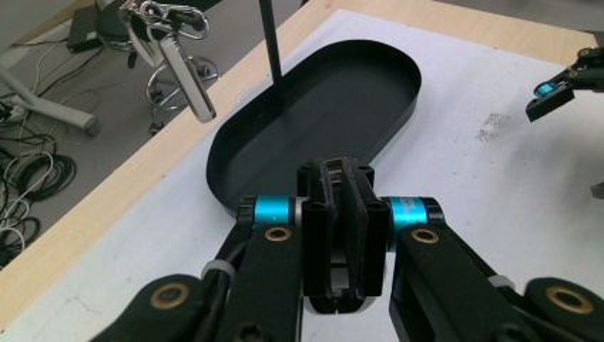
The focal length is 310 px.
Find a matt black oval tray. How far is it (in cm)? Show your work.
Position in the image: (235, 171)
Opposite edges: (221, 202), (407, 55)
Apparent size = √((407 - 221)² + (202 - 55)²) = 237 px
Physical size ≈ 29.5 cm
Distance from the camera = focal length · physical size / apparent size = 310 · 29.5 / 237 = 38.6 cm
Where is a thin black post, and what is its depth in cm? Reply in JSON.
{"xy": [271, 49], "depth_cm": 32.8}
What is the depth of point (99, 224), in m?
0.359
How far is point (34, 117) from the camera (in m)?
1.439
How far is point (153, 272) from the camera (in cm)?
30.1
